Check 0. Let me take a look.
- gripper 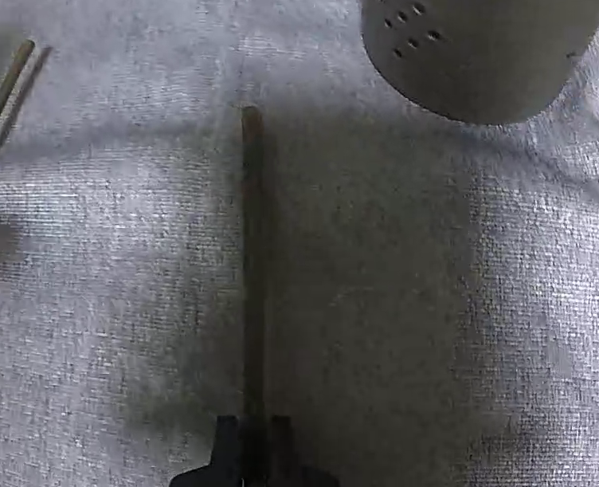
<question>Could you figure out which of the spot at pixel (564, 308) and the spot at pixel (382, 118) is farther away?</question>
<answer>spot at pixel (382, 118)</answer>
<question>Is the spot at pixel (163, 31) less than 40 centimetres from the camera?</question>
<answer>Yes.</answer>
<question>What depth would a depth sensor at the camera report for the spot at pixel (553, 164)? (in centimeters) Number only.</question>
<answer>13.9</answer>
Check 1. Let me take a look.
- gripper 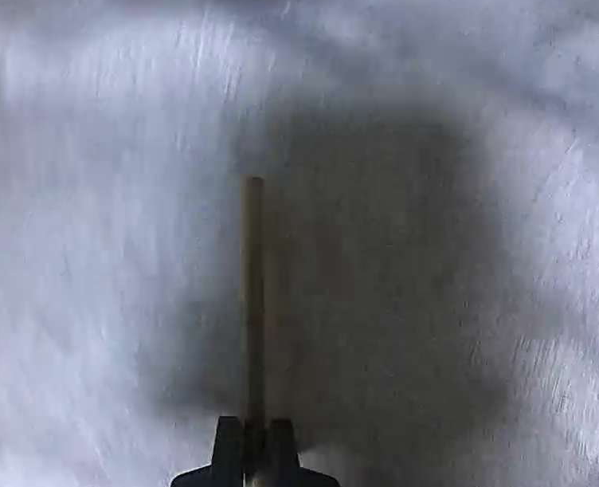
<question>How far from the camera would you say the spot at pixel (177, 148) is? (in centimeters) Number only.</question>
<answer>15.4</answer>
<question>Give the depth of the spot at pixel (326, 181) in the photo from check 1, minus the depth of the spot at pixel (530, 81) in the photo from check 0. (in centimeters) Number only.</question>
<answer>2.7</answer>
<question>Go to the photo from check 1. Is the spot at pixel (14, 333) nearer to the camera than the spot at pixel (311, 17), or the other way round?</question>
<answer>spot at pixel (14, 333)</answer>
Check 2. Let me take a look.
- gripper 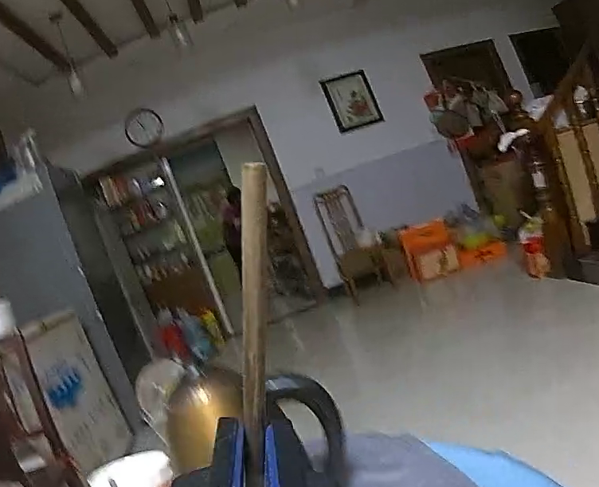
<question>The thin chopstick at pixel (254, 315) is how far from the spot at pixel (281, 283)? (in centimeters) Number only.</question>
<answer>494.3</answer>
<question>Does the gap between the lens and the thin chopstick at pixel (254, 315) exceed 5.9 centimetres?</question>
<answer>Yes.</answer>
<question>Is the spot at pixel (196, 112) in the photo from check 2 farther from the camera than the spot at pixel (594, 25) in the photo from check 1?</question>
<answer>Yes.</answer>
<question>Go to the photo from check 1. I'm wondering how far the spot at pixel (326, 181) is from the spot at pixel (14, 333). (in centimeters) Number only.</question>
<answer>11.2</answer>
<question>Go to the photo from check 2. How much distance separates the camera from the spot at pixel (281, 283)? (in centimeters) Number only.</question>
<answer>505.2</answer>
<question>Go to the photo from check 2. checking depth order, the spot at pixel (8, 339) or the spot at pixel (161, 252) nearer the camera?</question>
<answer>spot at pixel (8, 339)</answer>
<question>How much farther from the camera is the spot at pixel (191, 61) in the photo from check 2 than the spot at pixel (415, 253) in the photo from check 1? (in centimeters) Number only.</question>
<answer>438.9</answer>
